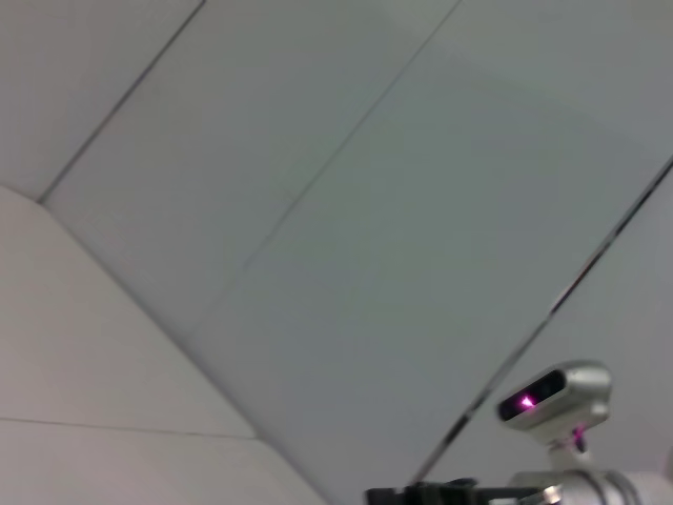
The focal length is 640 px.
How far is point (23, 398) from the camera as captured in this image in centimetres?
51.7

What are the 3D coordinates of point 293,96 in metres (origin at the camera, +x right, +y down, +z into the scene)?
(-0.055, -0.249, 0.993)

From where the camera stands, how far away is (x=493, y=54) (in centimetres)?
89.9

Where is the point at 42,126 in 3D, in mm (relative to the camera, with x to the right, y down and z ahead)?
(-453, -206, 1021)

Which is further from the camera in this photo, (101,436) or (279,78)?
(279,78)

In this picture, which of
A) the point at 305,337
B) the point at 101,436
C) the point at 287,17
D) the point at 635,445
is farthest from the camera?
the point at 287,17

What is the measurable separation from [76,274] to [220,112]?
33.9 centimetres

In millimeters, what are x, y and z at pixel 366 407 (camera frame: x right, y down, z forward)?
(48, 197, 836)

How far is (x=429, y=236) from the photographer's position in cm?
86.5

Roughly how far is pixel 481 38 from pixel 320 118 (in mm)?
255

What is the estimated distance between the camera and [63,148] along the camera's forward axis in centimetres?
107.3

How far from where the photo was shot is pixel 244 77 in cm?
103.2

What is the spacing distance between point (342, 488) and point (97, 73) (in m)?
0.739

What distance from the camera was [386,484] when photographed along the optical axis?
0.803 meters

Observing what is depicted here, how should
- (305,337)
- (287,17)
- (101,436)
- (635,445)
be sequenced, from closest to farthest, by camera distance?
(101,436), (635,445), (305,337), (287,17)

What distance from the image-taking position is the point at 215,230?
38.78 inches

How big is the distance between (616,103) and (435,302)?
343 millimetres

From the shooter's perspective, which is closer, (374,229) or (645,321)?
(645,321)

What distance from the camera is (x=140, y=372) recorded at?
0.746m

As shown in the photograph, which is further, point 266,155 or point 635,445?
point 266,155

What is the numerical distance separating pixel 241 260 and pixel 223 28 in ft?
1.318

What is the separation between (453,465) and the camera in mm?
783

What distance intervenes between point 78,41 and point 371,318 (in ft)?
2.005
